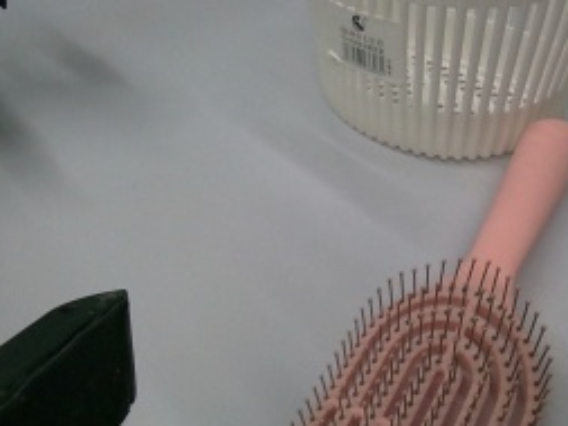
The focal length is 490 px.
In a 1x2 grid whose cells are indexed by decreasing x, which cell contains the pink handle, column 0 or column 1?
Column 0.

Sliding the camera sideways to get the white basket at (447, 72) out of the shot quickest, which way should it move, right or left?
Left.

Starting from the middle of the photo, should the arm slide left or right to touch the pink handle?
Right.

